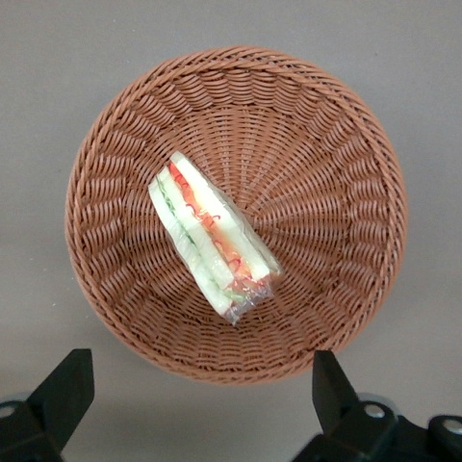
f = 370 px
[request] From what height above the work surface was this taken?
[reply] The lens's height over the work surface is 371 mm.
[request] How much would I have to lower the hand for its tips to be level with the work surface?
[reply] The tool tip's height over the work surface is 220 mm.
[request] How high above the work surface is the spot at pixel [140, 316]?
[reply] Relative to the work surface, the height of the spot at pixel [140, 316] is 35 mm.
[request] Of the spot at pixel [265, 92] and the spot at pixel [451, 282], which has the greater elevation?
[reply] The one that's higher is the spot at pixel [265, 92].
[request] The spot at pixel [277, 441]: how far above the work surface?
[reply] The spot at pixel [277, 441] is 0 mm above the work surface.
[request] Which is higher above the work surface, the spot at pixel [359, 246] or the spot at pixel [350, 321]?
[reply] Of the spot at pixel [359, 246] and the spot at pixel [350, 321], the spot at pixel [350, 321] is higher.
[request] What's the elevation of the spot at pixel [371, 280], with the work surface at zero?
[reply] Relative to the work surface, the height of the spot at pixel [371, 280] is 52 mm.
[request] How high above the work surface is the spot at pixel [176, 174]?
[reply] Relative to the work surface, the height of the spot at pixel [176, 174] is 48 mm.
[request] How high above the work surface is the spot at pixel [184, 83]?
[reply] The spot at pixel [184, 83] is 46 mm above the work surface.
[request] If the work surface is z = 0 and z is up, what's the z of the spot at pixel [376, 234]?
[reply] Measured up from the work surface, the spot at pixel [376, 234] is at 43 mm.
